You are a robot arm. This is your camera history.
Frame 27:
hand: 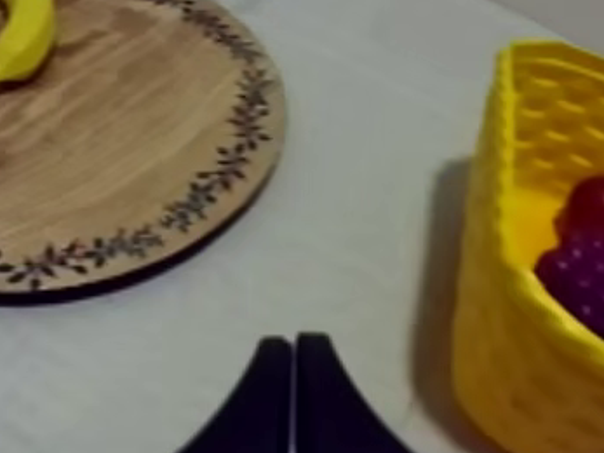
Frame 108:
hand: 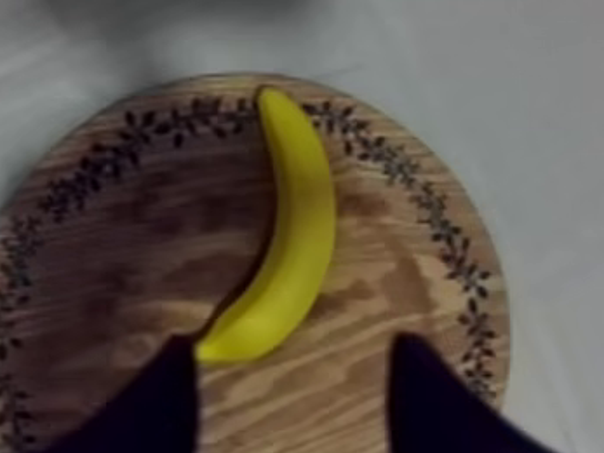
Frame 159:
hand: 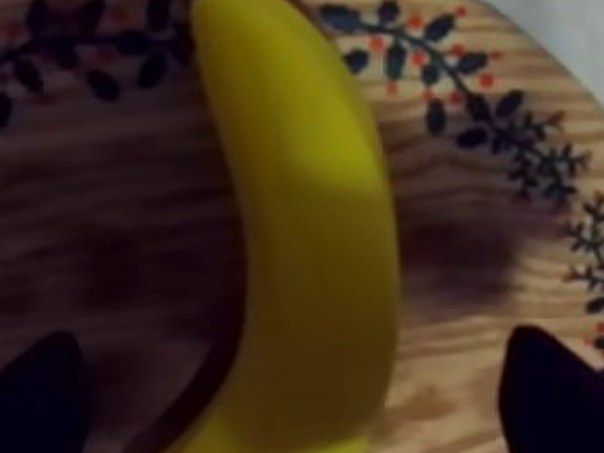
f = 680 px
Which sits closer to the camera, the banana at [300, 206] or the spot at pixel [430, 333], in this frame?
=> the banana at [300, 206]
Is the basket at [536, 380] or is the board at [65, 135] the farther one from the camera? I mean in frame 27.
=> the board
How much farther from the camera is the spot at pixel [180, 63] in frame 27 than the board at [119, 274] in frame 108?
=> 7.4cm
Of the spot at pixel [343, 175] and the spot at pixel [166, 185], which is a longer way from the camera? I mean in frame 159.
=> the spot at pixel [166, 185]
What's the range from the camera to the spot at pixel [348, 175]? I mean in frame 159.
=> ~11.5cm
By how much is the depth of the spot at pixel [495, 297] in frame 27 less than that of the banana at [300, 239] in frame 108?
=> 8.9cm
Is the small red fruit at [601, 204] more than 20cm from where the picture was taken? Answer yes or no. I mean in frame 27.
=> yes
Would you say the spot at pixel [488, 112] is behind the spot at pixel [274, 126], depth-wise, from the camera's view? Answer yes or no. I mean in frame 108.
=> yes
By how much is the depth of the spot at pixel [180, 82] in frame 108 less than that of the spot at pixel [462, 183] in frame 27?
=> 7.0cm
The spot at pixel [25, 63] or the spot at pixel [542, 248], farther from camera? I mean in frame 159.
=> the spot at pixel [542, 248]
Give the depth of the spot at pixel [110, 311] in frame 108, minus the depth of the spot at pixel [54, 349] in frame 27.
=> 6.6cm
